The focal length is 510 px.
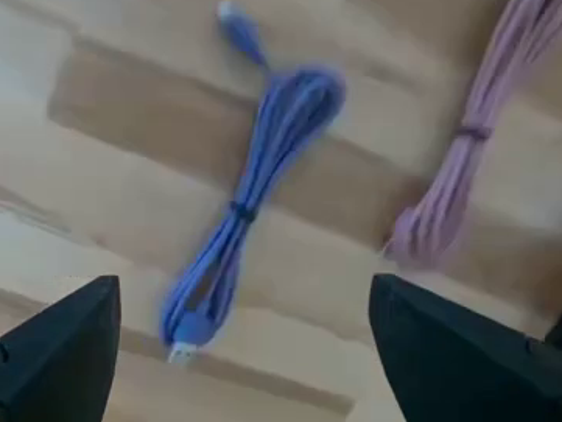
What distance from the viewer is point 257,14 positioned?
0.226m

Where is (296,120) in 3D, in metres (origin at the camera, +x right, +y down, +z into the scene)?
(0.006, -0.042, 0.240)

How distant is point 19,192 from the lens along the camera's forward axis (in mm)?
224

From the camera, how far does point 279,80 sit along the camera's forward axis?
23.8 cm

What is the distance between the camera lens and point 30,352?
0.215 feet

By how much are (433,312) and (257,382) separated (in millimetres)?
221

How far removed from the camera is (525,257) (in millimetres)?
308

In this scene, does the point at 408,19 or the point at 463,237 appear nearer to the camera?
the point at 408,19

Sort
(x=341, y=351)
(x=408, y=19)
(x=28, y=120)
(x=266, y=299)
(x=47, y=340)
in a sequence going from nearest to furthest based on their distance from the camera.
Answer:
(x=47, y=340)
(x=28, y=120)
(x=408, y=19)
(x=266, y=299)
(x=341, y=351)

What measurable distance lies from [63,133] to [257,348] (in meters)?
0.156

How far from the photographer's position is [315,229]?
0.269 metres

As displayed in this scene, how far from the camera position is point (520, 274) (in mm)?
312

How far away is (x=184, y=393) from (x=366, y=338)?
0.109 metres

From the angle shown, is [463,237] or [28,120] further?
[463,237]

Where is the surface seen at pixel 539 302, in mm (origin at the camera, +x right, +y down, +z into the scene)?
(150, 54, 322)

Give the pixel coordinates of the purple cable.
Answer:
[242,223]

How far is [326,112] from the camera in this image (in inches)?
9.58

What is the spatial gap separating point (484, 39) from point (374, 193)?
0.294 feet
